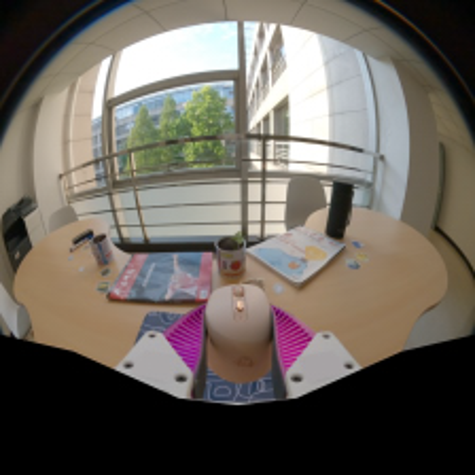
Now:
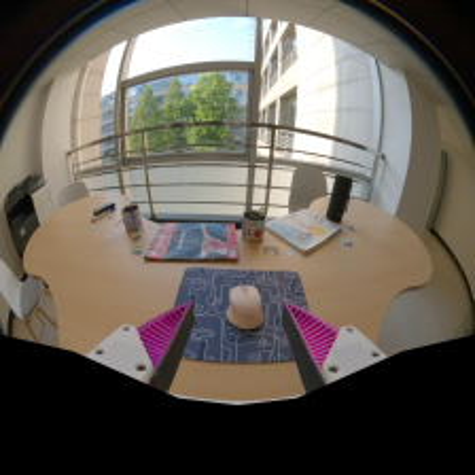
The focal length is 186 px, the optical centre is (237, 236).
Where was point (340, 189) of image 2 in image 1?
[339, 199]
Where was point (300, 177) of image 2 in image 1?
[294, 189]
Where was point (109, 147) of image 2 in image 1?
[98, 169]
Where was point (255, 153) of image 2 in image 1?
[247, 167]
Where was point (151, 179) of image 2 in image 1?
[141, 201]
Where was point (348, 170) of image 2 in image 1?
[347, 176]
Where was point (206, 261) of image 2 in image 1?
[171, 304]
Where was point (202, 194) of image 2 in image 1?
[194, 214]
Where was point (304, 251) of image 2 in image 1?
[298, 283]
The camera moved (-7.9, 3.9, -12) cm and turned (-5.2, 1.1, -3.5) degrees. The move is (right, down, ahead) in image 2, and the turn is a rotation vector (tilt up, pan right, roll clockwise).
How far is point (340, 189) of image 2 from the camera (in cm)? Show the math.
In image 1: (339, 199)
Lens distortion: too large to triangulate
Depth ≈ 68.7 cm
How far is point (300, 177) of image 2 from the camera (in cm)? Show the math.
In image 1: (294, 189)
Lens distortion: too large to triangulate
Depth ≈ 141.1 cm
